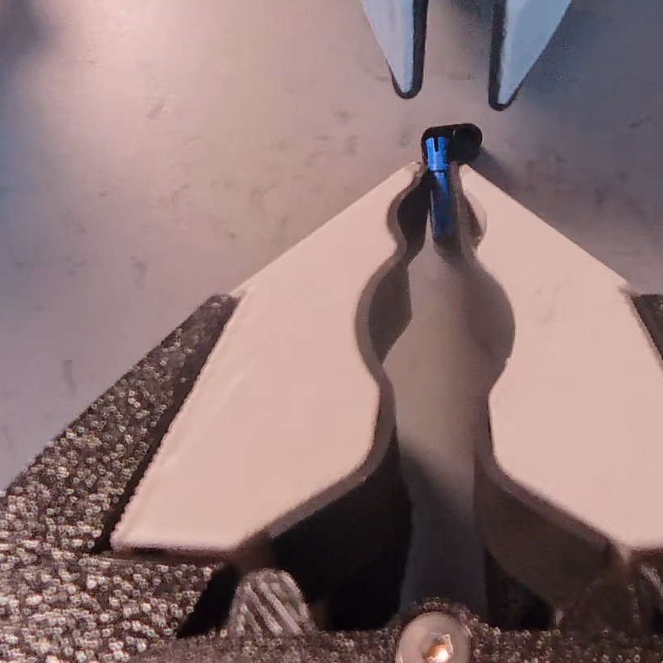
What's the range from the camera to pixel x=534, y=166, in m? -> Pixel x=534, y=166 sits about 0.154 m away.
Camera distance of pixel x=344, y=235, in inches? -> 4.4 in.
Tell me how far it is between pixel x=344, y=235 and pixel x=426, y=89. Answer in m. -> My estimate is 0.073 m.
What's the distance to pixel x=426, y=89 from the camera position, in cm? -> Depth: 16.2 cm.
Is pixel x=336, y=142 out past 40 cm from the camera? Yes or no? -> No.
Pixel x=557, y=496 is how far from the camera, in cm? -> I'd estimate 6.8 cm.
